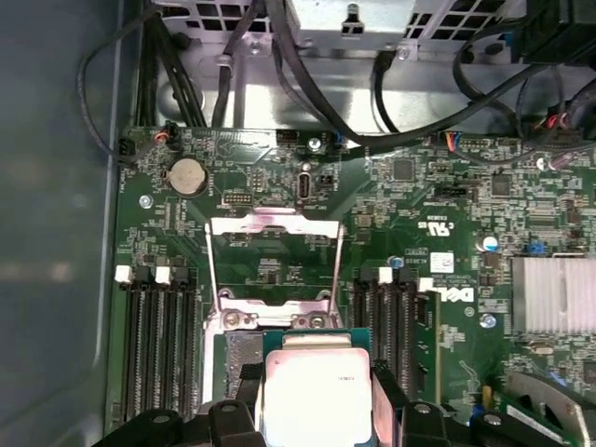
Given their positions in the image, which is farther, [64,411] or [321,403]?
[64,411]

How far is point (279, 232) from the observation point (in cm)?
20.9

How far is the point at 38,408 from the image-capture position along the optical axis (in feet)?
0.488

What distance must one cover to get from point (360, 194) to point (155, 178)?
0.385 ft

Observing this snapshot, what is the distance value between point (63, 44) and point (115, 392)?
17.3 centimetres

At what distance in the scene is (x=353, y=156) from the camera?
0.214 meters

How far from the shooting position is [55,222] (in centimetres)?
15.7

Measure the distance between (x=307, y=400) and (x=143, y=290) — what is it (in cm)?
10.6

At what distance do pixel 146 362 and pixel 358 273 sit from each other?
0.411 ft

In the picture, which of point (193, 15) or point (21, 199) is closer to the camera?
point (21, 199)

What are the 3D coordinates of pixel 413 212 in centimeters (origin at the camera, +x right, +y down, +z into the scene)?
(6.8, -0.8, 21.2)

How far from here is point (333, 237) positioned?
20.9 cm

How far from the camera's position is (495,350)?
207 millimetres

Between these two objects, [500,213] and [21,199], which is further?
[500,213]

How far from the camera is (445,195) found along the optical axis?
0.213 m

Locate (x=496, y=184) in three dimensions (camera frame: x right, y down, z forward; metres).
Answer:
(0.117, -0.025, 0.215)

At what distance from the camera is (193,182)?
0.204m

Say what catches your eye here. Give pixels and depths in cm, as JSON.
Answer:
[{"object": "coin battery", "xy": [187, 173], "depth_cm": 20.5}, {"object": "finned heatsink", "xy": [551, 294], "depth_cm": 20.1}, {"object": "cpu cover", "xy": [271, 224], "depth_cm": 20.8}]
